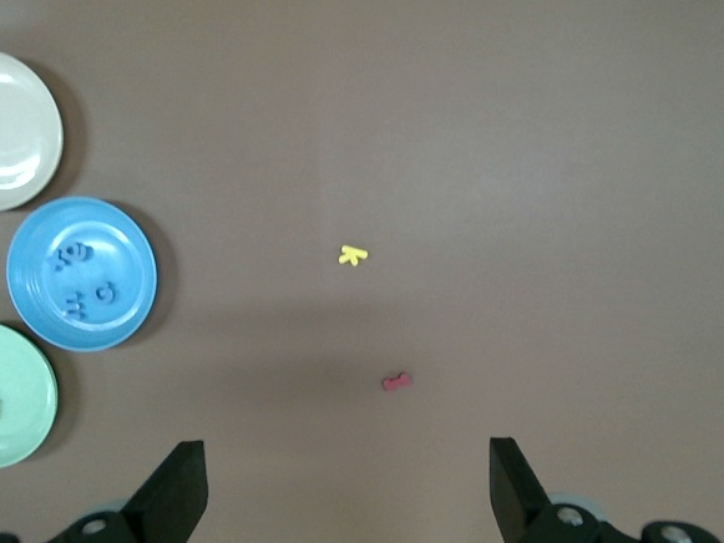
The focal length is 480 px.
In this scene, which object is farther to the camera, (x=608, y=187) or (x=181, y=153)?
(x=181, y=153)

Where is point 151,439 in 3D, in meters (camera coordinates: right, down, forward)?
(-0.287, 0.229, 0.664)

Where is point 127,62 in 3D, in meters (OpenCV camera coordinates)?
(-0.300, -0.268, 0.625)

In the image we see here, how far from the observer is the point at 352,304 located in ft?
2.055

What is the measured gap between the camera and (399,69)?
597 millimetres

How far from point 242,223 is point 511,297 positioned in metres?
0.358

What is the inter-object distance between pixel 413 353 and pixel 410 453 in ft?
0.449

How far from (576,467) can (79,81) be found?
0.820m

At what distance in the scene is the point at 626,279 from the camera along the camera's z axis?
0.594m

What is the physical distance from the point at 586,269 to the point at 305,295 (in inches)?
14.13

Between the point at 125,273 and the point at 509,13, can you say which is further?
the point at 125,273

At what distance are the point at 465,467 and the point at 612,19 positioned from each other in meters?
0.594

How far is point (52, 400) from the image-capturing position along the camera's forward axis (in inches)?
25.48

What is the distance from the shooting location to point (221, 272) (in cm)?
63.7

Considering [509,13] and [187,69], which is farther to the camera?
[187,69]

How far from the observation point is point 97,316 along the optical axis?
64.7 cm

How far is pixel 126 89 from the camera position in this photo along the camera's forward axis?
0.628 m

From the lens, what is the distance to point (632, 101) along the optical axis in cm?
57.6

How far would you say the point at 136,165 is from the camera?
0.635 metres

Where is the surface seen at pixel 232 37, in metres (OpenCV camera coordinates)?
(-0.163, -0.295, 0.611)

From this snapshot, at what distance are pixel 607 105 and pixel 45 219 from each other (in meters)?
0.727
